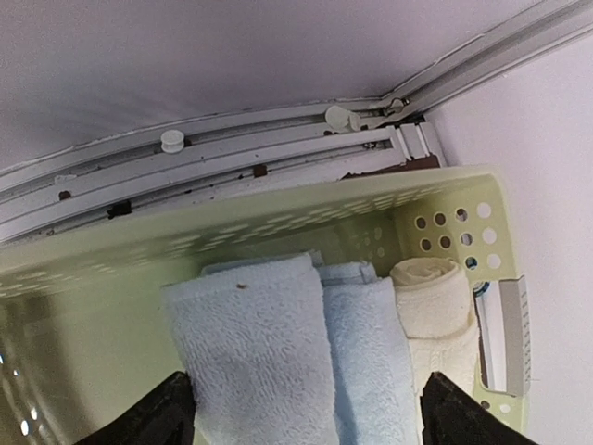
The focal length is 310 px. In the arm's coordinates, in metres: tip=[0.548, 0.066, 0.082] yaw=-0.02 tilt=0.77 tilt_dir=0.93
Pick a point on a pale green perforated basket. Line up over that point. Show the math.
Pale green perforated basket: pixel (85, 324)
Going straight down, the gripper lands at: (302, 390)
Offset right in the picture ≈ -0.079 m
Offset up in the picture ≈ 0.013 m
Picture right, in the arm's axes = (cos(yaw), sin(yaw)) = (cos(-0.02), sin(-0.02)) = (1.000, -0.020)
Picture up, in the arm's axes = (-sin(yaw), cos(yaw)) = (0.020, 1.000)
Move = offset right * picture right + offset up * picture up = -0.079 * (1.000, -0.020) + 0.013 * (0.020, 1.000) = (-0.079, 0.015) m
Goal = tip + move = (0.548, 0.066) + (-0.079, 0.015) = (0.469, 0.081) m
Length of the move = sqrt((-0.079)^2 + 0.015^2) = 0.080 m
Lined up before the move (within 0.02 m)? 0.080 >= 0.02, so no
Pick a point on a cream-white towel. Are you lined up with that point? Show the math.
Cream-white towel: pixel (433, 292)
Going straight down, the gripper lands at: (302, 390)
Offset right in the picture ≈ 0.076 m
Offset up in the picture ≈ 0.033 m
Picture right, in the arm's axes = (cos(yaw), sin(yaw)) = (cos(-0.02), sin(-0.02)) = (1.000, -0.020)
Picture up, in the arm's axes = (-sin(yaw), cos(yaw)) = (0.020, 1.000)
Move = offset right * picture right + offset up * picture up = 0.076 * (1.000, -0.020) + 0.033 * (0.020, 1.000) = (0.077, 0.031) m
Goal = tip + move = (0.548, 0.066) + (0.077, 0.031) = (0.625, 0.097) m
Length of the move = sqrt(0.077^2 + 0.031^2) = 0.083 m
Lined up (within 0.02 m)? 0.083 >= 0.02, so no
